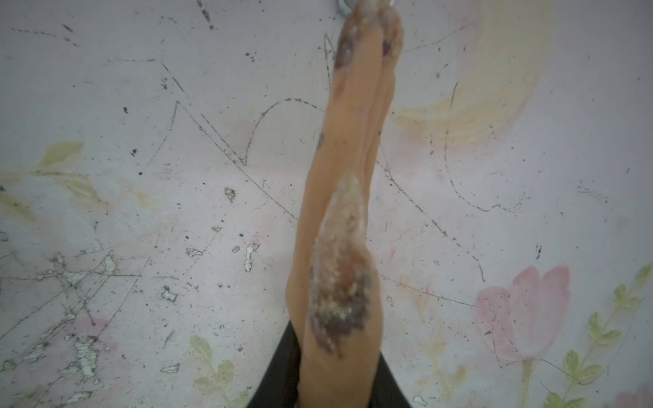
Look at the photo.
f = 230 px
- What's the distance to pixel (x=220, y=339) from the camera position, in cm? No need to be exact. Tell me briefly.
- Measured from the camera, pixel (x=220, y=339) is 19 cm away.
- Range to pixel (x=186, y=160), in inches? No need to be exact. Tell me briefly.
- The z-distance from the camera to pixel (x=186, y=160) is 6 in.
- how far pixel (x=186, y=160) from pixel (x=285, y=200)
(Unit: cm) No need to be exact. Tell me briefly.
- Pixel (x=186, y=160) and pixel (x=285, y=200) sit about 7 cm from each other.
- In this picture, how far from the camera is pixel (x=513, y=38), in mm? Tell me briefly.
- Pixel (x=513, y=38) is at a depth of 173 mm.
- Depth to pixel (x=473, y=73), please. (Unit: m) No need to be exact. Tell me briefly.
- Pixel (x=473, y=73) has a depth from the camera of 0.17 m.
